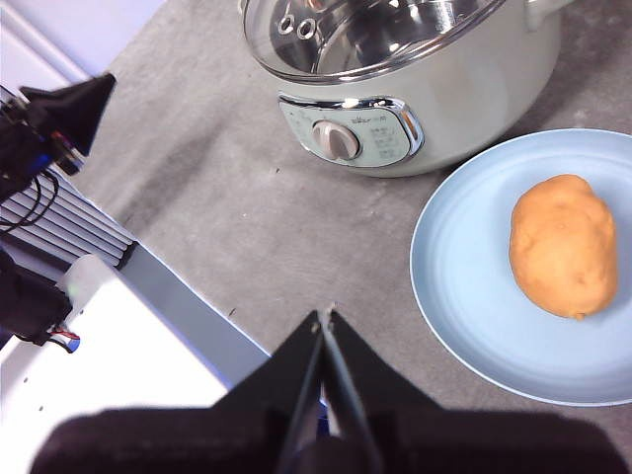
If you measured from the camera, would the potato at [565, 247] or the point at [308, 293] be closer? the potato at [565, 247]
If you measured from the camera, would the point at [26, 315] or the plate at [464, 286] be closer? the plate at [464, 286]
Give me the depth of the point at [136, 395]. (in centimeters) ~41.9 cm
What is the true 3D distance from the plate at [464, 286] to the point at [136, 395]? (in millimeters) ~314 mm
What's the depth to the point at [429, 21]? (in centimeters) ~42.9 cm
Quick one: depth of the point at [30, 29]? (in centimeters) ~109.3 cm
